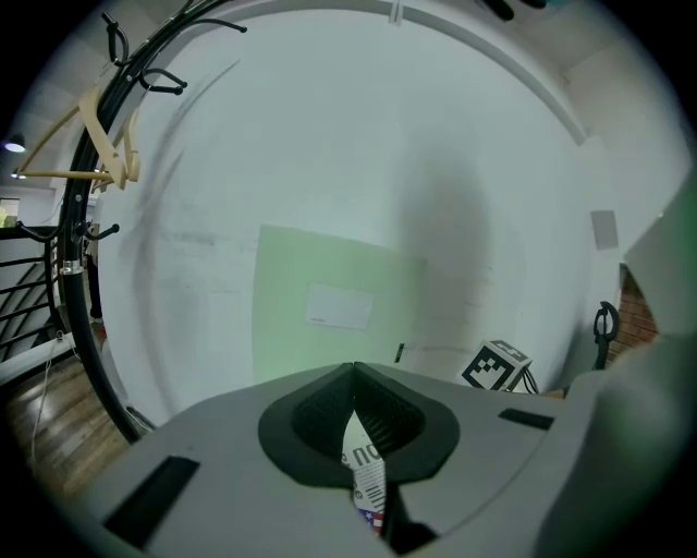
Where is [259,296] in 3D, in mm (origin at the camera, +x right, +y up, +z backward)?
(-118, -22, -198)

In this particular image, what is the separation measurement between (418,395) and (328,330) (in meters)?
0.168

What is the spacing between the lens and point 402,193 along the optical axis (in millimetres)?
288

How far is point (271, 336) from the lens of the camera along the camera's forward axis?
0.209 metres

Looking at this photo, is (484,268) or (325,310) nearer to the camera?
(325,310)

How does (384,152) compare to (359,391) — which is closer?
(359,391)

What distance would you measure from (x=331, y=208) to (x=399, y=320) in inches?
8.84

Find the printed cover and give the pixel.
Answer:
(364, 468)

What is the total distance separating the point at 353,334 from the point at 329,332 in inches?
1.35

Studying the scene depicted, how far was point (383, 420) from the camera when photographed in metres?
0.073

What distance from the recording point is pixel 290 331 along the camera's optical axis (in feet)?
0.693

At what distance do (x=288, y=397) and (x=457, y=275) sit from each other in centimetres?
36.2

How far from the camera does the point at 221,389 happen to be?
1.005 ft

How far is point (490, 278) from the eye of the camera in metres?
0.319

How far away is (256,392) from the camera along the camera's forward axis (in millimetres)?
65

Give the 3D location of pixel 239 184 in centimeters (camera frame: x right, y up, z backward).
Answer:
(-22.3, 19.1, -26.5)

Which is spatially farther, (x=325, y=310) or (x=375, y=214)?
(x=375, y=214)

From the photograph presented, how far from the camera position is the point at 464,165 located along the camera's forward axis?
0.940 feet
